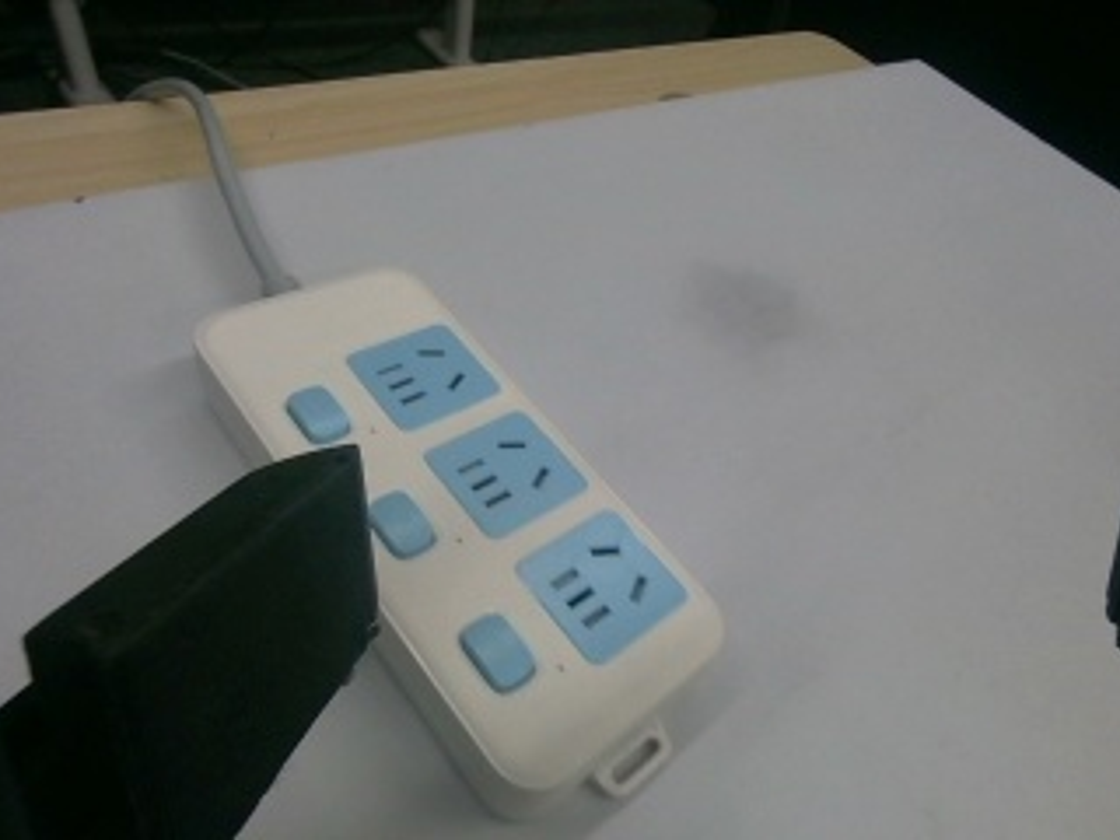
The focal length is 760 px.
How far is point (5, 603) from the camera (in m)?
0.183
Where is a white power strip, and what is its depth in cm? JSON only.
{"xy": [551, 621], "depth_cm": 18.8}
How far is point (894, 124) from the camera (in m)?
0.512
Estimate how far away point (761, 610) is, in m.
0.240
